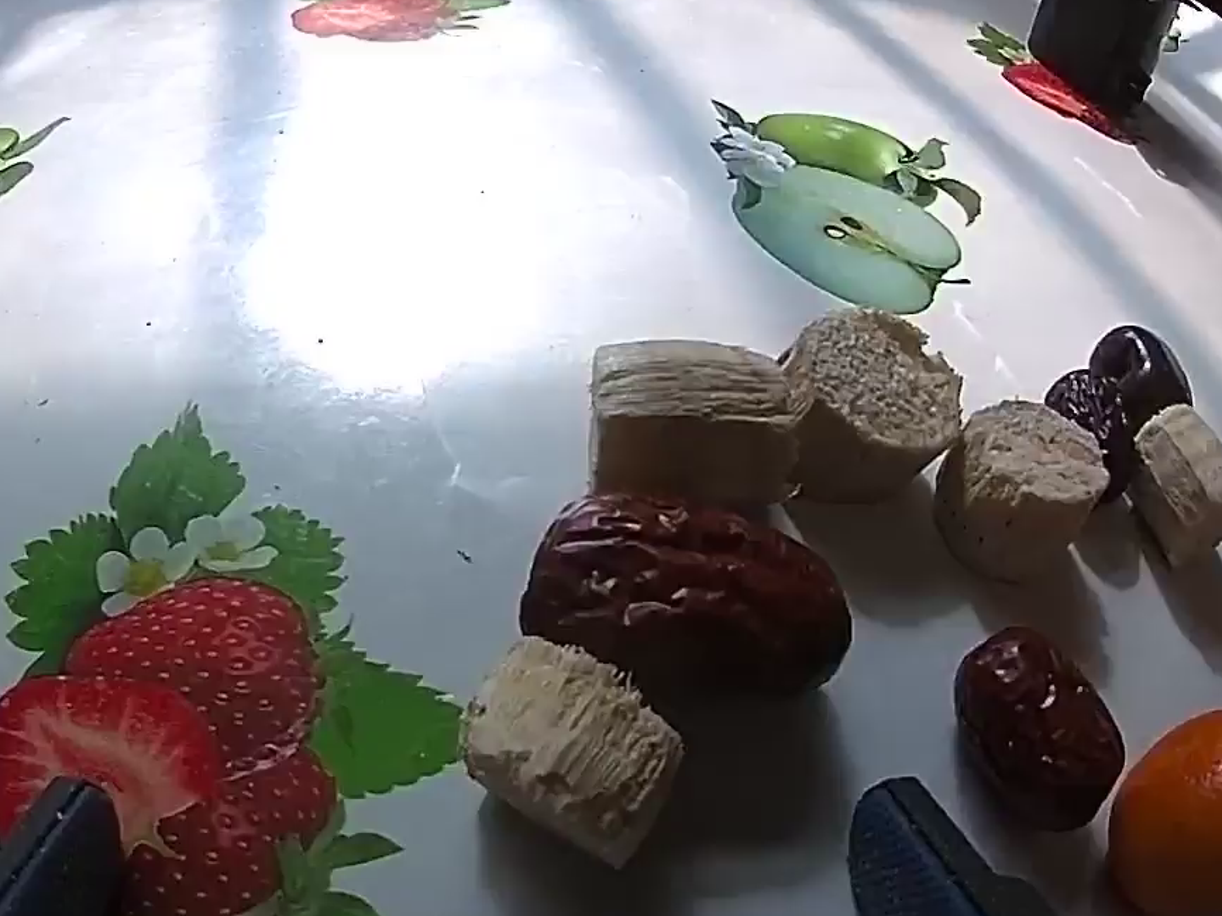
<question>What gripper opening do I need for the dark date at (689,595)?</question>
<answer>About 1.0 inches, judging by the image.</answer>
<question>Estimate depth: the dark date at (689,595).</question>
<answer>The camera is 4.1 inches from the dark date at (689,595).</answer>
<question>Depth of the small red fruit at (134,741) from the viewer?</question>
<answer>Somewhere near 4.6 inches.</answer>
